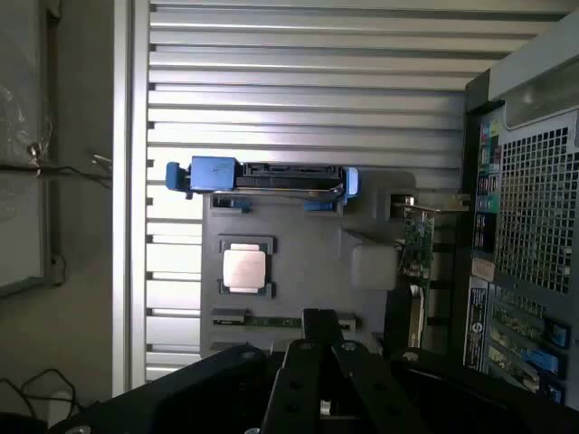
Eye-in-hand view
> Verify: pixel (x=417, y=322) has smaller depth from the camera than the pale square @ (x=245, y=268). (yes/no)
Yes.
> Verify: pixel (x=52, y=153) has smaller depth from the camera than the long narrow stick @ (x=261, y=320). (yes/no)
No.
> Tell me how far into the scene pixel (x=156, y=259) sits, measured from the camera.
Roughly 38.1 cm.
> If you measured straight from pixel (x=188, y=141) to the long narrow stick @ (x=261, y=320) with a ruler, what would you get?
Roughly 20.1 cm.
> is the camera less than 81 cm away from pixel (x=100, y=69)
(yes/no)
No.
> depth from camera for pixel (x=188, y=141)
Roughly 37.3 cm.
